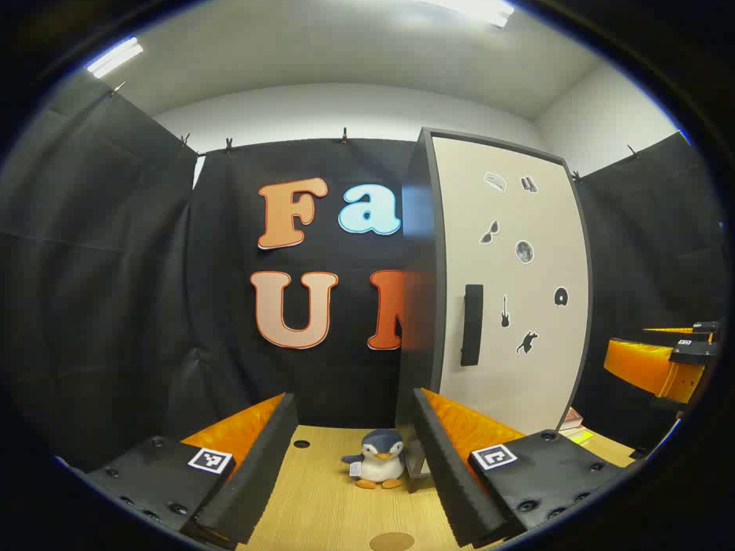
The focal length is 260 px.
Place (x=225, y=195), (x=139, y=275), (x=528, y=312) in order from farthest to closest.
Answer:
(x=225, y=195) → (x=139, y=275) → (x=528, y=312)

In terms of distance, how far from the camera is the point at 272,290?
0.889m

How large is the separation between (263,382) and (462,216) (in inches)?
37.13

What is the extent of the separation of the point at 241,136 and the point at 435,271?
1.371m

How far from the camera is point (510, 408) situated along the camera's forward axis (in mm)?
380

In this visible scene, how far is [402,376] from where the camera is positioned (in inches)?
26.70

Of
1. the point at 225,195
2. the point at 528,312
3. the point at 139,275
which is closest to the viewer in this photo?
the point at 528,312

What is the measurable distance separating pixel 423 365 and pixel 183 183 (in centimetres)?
124.9

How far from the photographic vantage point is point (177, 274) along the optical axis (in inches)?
31.29

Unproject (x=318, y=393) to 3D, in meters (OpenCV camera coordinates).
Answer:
(-0.179, 0.513, 0.848)

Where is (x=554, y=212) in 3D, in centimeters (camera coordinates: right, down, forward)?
(41.1, -15.7, 42.1)

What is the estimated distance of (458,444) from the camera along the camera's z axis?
80 millimetres

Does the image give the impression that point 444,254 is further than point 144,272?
No

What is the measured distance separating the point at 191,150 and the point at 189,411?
137.8 centimetres

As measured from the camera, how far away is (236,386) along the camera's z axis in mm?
844

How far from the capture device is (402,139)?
1.151 m

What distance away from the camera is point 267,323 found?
2.862ft

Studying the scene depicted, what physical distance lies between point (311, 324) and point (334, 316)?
0.090 meters

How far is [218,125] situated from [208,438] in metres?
1.745

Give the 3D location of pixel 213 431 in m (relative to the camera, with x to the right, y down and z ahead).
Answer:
(-0.073, 0.086, 0.082)

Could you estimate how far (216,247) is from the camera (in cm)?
89.8

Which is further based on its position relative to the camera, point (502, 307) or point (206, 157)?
point (206, 157)

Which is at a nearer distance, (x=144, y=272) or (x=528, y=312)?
(x=528, y=312)
